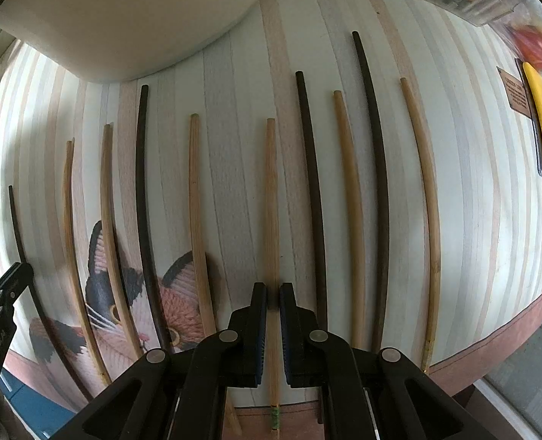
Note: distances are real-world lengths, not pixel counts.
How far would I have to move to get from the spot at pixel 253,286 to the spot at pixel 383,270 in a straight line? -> 7.8 cm.
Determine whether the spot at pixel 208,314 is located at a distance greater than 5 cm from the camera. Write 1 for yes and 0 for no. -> 1
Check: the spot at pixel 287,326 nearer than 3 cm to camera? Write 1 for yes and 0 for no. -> 0
